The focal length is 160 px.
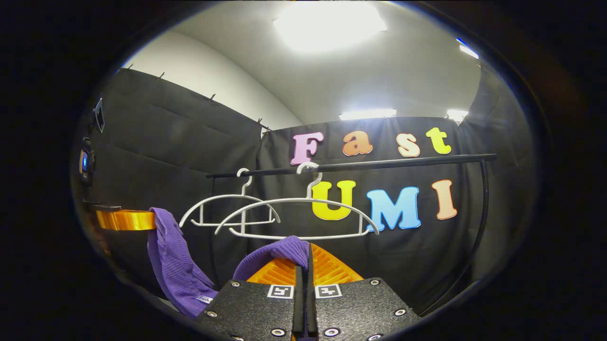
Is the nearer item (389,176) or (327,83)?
(389,176)

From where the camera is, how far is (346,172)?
3.400 ft

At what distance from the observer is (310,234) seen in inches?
36.58

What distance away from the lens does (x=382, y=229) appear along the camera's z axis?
0.771 m

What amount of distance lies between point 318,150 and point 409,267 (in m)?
1.163

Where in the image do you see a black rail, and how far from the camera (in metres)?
(380, 164), 0.270 metres

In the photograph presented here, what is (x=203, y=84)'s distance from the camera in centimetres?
119.2

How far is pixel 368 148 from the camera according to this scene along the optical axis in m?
1.044

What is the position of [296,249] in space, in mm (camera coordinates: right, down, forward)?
(-7, 72, 115)

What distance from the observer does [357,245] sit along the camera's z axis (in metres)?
0.790

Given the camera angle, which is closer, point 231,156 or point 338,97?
point 231,156

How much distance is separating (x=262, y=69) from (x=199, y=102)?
141.5cm

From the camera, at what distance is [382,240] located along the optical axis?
2.427 feet

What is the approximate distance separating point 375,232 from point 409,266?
2.187ft

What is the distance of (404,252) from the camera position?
0.646 metres

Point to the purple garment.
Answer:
(177, 265)

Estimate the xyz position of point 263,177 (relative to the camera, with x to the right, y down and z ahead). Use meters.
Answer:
(-0.333, 0.030, 1.196)

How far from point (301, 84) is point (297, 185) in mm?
1944

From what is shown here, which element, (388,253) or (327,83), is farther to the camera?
(327,83)
